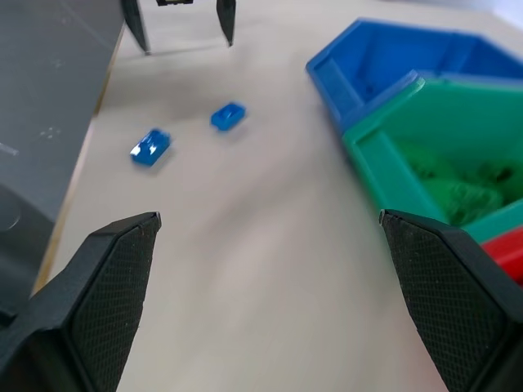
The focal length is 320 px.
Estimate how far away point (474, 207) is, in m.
0.208
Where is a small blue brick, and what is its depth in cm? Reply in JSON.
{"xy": [149, 149], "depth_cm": 22.9}
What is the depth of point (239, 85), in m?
0.331
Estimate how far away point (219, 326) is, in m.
0.162
